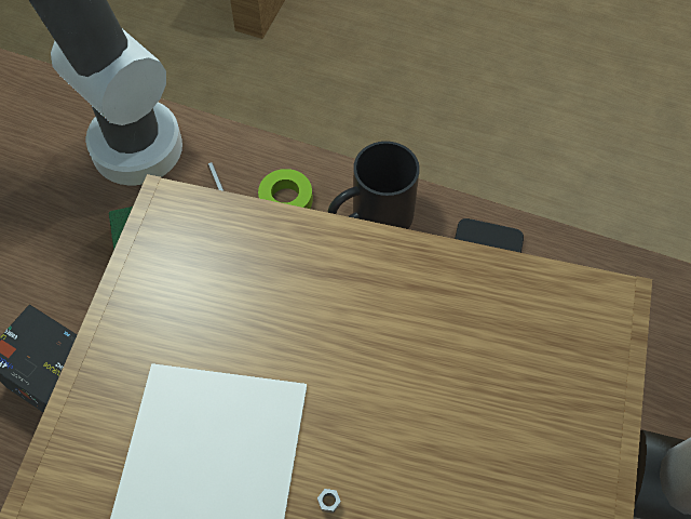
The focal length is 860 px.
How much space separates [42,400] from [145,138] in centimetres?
32.2

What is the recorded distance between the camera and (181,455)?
556 mm

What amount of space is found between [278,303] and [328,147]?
1.463 meters

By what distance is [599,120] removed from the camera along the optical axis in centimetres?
208.3

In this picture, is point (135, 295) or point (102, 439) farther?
point (135, 295)

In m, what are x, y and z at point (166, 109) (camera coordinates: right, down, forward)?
(-0.210, -0.175, 1.006)

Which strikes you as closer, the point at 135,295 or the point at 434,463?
the point at 434,463

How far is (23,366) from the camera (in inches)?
31.82

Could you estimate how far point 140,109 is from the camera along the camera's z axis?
0.906 meters

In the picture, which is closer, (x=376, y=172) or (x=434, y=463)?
(x=434, y=463)

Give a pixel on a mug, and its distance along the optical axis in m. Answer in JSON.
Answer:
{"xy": [382, 176], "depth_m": 0.968}

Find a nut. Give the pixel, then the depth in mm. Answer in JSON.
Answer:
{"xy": [333, 494], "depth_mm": 541}

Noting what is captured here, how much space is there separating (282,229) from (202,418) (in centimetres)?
15.5

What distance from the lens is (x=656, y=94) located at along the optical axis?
2123 millimetres

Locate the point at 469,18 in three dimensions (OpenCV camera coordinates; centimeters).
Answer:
(32.4, -63.0, 224.8)

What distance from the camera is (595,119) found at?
2085 mm

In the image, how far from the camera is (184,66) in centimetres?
217.0

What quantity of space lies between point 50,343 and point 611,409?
20.56 inches

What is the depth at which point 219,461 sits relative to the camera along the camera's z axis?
55.5 centimetres
